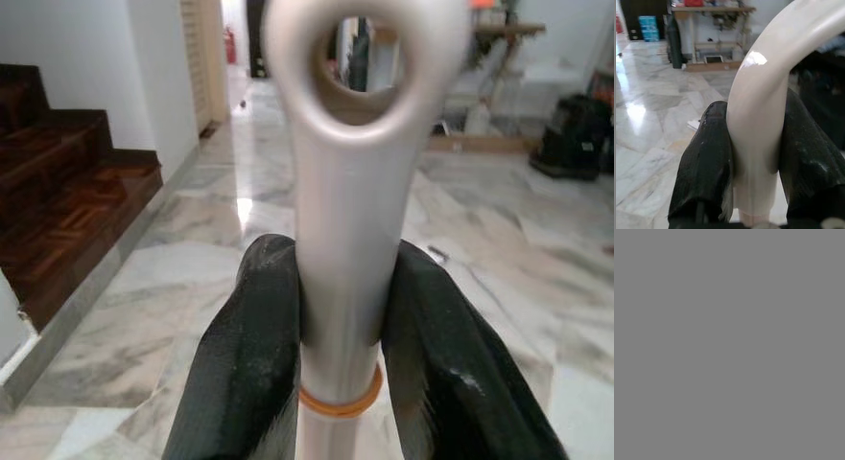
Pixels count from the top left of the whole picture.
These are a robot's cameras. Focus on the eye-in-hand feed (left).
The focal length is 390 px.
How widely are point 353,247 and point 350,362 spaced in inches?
1.35

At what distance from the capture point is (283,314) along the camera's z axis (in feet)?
0.22

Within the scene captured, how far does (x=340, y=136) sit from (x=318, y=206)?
13mm

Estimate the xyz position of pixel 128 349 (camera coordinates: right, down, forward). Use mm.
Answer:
(-486, 319, 1027)

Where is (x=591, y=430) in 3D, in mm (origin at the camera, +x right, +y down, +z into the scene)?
(608, 443, 859)

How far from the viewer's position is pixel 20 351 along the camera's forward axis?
898 mm

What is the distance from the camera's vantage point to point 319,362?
0.09m

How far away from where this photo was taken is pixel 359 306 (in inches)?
3.09

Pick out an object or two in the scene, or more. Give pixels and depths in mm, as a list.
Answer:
- pale broom handle (346, 193): 63 mm

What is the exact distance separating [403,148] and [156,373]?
106.2 centimetres

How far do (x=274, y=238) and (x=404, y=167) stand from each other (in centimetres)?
4.0

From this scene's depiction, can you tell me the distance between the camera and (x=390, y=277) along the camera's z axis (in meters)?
0.08

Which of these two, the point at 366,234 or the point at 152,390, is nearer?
the point at 366,234

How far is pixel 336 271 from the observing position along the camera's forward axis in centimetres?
7.3

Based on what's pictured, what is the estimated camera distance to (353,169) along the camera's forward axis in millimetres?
61

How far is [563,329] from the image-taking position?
1119mm

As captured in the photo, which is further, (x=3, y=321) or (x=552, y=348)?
(x=552, y=348)

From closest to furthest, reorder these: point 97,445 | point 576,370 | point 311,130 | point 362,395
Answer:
point 311,130
point 362,395
point 97,445
point 576,370
